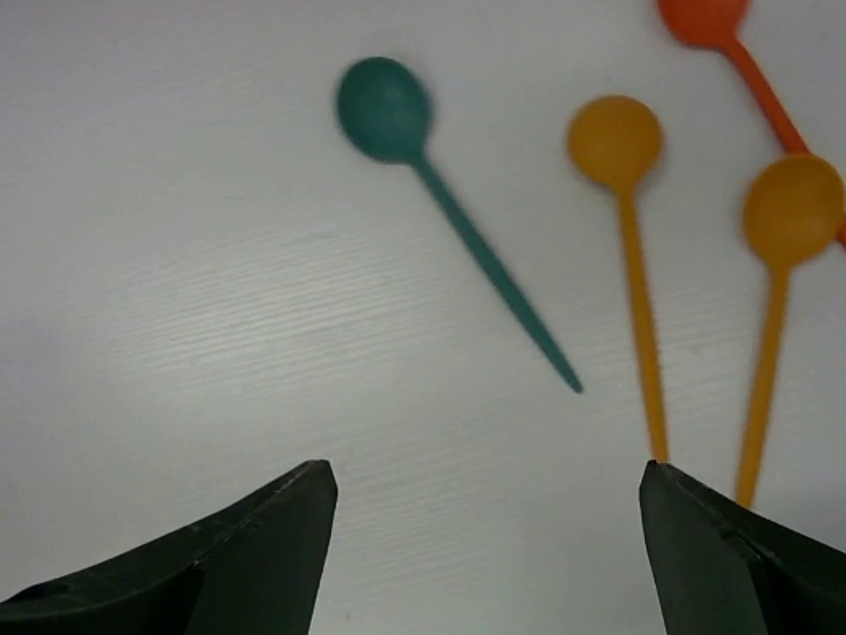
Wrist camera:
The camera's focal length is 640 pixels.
A vertical line starts at the photo's centre and slides sideways. To cross the orange spoon at 692,31 before reaching a side edge, which way should it slide, left or right?
Answer:
Right.
Measuring how far the orange spoon at 692,31 is from the teal handle, with the tape's end hooked on the teal handle, which way does the tape run across the photo: right or left?
Answer:
Right.
Using the usual image convention with the origin at the top-left corner, which has a smaller row index: the orange spoon at 692,31 or the teal handle?
Answer:
The orange spoon.
Rotating the picture 90 degrees counterclockwise, which would sit farther right, the teal spoon at 382,101 or the teal handle?
Answer:
The teal handle.
